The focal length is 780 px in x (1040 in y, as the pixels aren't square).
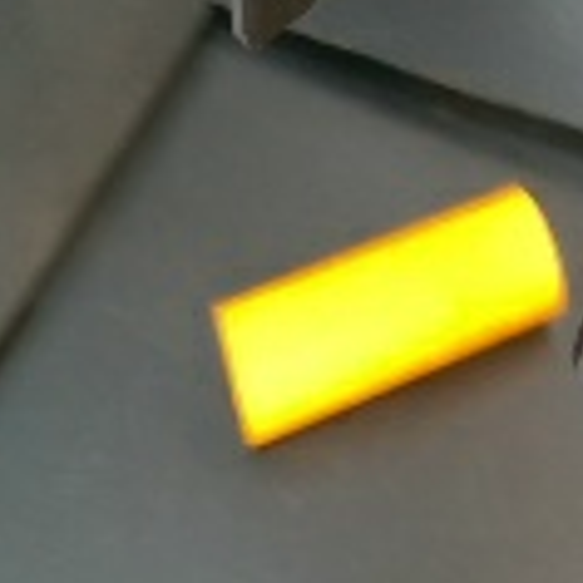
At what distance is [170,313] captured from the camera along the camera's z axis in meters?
0.257

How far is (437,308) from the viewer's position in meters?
0.222

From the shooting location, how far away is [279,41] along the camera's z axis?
1.034 ft

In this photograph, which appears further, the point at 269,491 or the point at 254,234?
the point at 254,234

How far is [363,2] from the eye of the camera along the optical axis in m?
0.292

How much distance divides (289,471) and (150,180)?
0.104 m

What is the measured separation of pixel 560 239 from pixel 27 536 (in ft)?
0.590

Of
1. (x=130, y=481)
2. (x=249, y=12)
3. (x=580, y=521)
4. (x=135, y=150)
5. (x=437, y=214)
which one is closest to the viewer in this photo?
(x=249, y=12)

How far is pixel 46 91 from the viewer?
0.880ft

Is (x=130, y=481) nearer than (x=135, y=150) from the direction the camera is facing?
Yes

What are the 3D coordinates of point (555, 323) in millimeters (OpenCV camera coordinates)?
(84, 8, 239)

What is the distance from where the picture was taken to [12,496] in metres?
0.231

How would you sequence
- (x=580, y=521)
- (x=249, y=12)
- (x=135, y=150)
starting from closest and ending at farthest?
(x=249, y=12), (x=580, y=521), (x=135, y=150)

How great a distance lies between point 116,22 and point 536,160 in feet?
0.511

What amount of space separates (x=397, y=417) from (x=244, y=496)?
48 millimetres

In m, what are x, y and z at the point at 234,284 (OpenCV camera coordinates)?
(-0.018, -0.002, 0.259)

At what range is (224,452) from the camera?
9.08 inches

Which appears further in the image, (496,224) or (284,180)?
(284,180)

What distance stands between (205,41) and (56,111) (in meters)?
0.073

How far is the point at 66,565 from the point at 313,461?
71 mm

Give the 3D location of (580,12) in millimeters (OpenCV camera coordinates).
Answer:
(101, -73, 261)

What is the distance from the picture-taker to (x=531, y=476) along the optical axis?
216mm

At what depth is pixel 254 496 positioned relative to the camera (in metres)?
0.223
